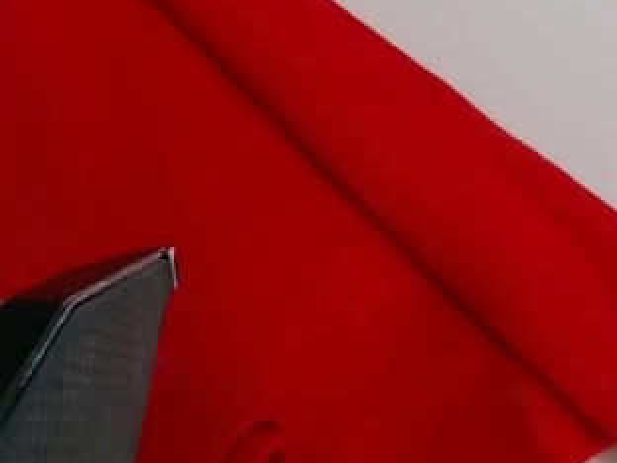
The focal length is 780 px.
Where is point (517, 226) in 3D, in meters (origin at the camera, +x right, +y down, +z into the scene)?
(0.044, -0.001, 0.159)

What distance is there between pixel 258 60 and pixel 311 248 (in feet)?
0.182

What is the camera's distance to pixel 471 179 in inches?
6.58

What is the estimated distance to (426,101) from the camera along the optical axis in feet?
0.600

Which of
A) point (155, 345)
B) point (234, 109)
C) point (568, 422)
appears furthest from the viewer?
point (234, 109)

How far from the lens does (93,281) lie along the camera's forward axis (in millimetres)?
85

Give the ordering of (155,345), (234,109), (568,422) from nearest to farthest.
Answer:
(155,345) → (568,422) → (234,109)

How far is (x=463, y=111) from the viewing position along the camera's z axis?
18.1cm

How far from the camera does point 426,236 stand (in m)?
0.159

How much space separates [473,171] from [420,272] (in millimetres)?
27

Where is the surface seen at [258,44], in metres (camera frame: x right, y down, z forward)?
(-0.012, -0.047, 0.194)

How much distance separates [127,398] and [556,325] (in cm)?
8.7

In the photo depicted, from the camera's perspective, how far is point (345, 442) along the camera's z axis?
135 mm

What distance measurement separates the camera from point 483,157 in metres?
0.171

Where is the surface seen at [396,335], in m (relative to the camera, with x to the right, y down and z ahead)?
(0.017, 0.020, 0.149)

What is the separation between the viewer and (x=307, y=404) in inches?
5.45

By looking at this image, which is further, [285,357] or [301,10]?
[301,10]

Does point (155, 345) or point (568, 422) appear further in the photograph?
point (568, 422)

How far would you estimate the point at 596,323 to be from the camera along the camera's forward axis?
0.145 metres

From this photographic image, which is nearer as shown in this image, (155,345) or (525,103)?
(155,345)

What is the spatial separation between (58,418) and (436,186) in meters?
0.109

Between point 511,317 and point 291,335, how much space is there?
0.138 feet

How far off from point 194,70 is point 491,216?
83mm
